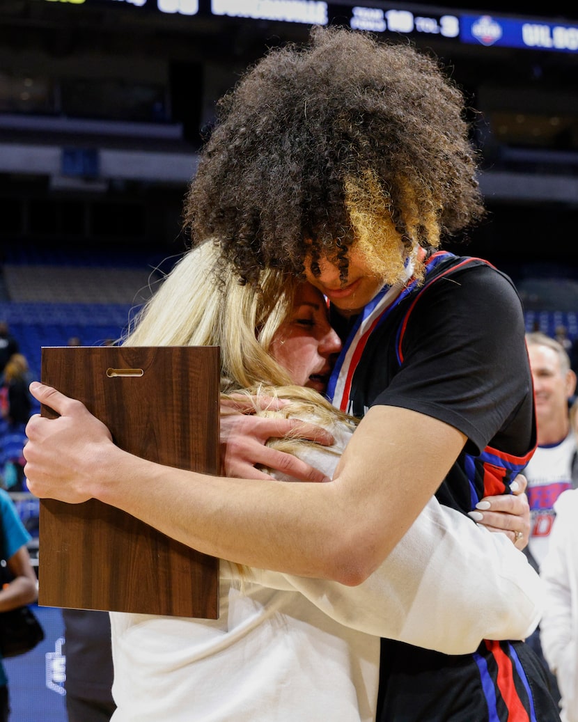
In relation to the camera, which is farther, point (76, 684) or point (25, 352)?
point (25, 352)

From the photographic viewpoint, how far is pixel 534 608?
1.20 meters

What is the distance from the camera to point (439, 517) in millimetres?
1161

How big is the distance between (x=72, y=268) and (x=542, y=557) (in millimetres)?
11384

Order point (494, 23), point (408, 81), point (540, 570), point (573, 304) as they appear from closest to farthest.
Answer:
point (408, 81) → point (540, 570) → point (494, 23) → point (573, 304)

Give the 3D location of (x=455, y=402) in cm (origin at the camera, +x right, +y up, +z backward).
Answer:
(23, -6, -109)

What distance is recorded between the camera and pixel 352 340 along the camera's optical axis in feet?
4.49

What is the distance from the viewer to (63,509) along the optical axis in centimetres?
122

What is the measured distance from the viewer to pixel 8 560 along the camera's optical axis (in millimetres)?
2801

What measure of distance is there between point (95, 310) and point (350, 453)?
37.4 feet

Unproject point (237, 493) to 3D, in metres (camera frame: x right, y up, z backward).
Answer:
(-0.07, -0.18, -1.08)

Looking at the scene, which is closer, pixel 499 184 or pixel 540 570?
pixel 540 570

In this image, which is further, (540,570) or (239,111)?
(540,570)

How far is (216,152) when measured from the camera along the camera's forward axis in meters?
1.34

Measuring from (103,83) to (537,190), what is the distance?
7.22 metres

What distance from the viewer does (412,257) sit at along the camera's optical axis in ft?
4.10

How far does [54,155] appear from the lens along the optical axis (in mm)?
11141

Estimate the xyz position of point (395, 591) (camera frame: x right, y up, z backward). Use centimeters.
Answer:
(15, -32, -112)

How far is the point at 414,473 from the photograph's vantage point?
1.05 metres

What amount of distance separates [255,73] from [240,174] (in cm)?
22

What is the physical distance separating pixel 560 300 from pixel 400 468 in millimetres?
13567

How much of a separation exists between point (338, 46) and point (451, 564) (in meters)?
0.84

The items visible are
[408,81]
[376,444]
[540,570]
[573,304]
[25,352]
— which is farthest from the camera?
[573,304]
